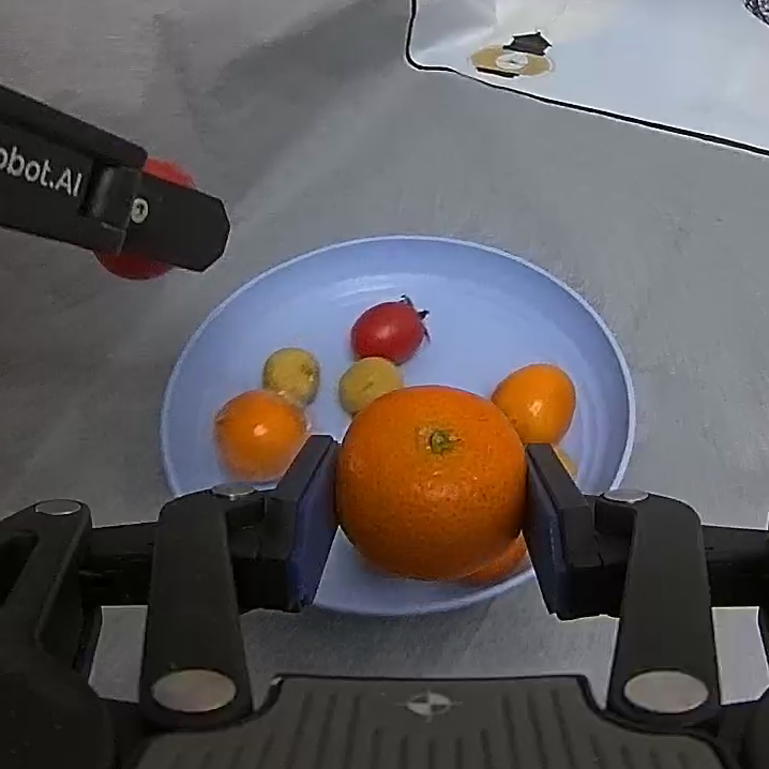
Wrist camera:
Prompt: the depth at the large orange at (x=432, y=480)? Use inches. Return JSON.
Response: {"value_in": 4.7}

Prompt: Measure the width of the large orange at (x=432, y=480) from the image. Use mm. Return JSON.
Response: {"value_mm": 30}

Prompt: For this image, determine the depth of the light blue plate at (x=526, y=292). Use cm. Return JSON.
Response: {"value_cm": 37.5}

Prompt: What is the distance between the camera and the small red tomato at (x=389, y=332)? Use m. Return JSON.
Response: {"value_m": 0.352}

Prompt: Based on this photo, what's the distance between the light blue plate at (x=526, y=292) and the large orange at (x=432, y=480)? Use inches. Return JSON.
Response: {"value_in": 10.3}

